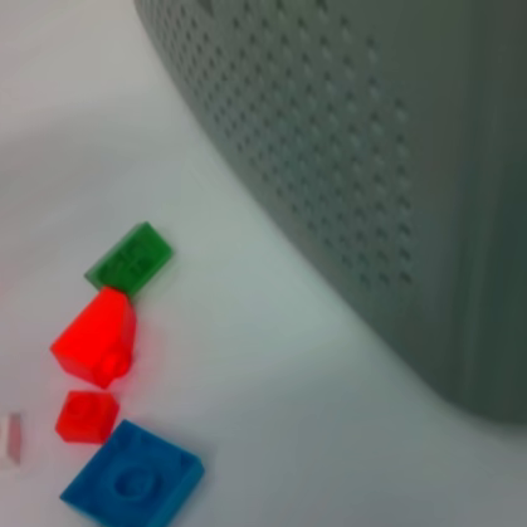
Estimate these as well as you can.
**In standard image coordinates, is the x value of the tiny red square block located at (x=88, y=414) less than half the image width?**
Yes

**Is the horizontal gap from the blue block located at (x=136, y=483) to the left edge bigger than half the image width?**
No

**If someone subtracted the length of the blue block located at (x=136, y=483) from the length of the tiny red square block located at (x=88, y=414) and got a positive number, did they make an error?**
Yes

